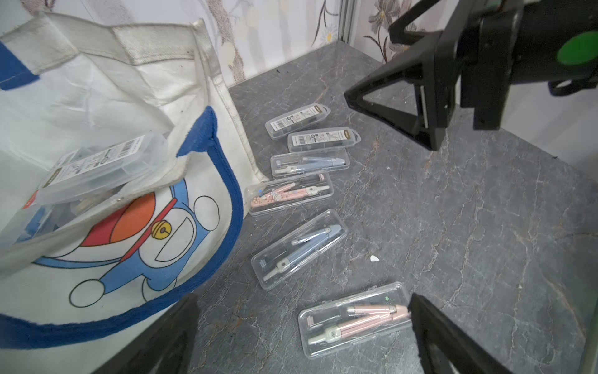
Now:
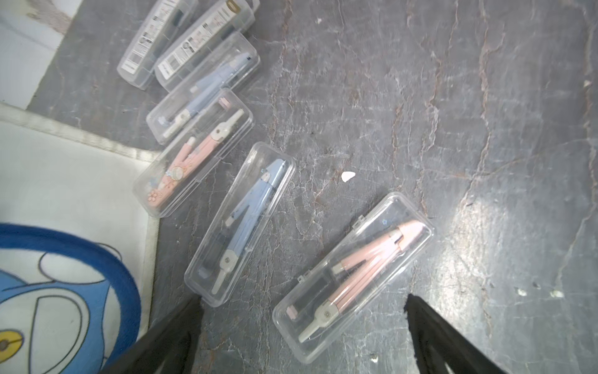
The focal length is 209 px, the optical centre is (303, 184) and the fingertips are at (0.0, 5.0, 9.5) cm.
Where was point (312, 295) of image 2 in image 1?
[327, 317]
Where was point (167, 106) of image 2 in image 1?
[285, 157]
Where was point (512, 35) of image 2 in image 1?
[487, 238]
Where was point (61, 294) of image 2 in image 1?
[193, 223]
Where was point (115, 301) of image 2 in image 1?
[205, 246]
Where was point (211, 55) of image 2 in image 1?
[323, 149]
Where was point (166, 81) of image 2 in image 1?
[293, 146]
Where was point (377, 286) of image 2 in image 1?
[370, 332]
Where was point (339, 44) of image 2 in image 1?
[394, 186]
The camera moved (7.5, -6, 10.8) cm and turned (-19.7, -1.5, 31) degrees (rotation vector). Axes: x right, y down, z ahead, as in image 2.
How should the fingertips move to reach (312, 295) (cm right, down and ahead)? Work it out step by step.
Same point in image 1: (327, 317)
Lens distortion: small
With the camera's turn undone = (327, 317) rotated by (19.7, 1.5, -31) degrees = (369, 207)
Disparity in y = 207 − 295 = -88 px
Pixels from centre = 207 − 184 = 23 px
Depth = (focal length × move down − pixels from centre × move ahead) ÷ disparity = (209 × (-6) − 23 × 10.8) ÷ (-88) = (-1254 − 248.4) ÷ (-88) = -1502.4 ÷ (-88) = 17.1 cm
Right of the camera ≈ 0.7 cm
Down from the camera ≈ 8.6 cm
Offset = (right, down, depth) − fingertips = (0.7, 8.6, 17.1) − (0.0, 5.0, 9.5) = (0.7, 3.6, 7.6) cm
Is that point where the fingertips would close? no
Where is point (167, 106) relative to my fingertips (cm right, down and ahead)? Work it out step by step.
Same point in image 1: (285, 157)
Lens distortion: small
With the camera's turn undone = (285, 157) rotated by (19.7, 1.5, -31) degrees = (256, 95)
Disparity in x = 256 − 167 = 89 px
Pixels from centre = 256 − 303 = -47 px
Depth = (focal length × move right − pixels from centre × move ahead) ÷ disparity = (209 × 7.5 − (-47) × 10.8) ÷ 89 = (1567.5 − (-507.6)) ÷ 89 = 2075.1 ÷ 89 = 23.3 cm
Right of the camera ≈ -15.2 cm
Down from the camera ≈ -8.2 cm
Offset = (right, down, depth) − fingertips = (-15.2, -8.2, 23.3) − (0.0, 5.0, 9.5) = (-15.2, -13.2, 13.8) cm
Is that point where the fingertips would close? no
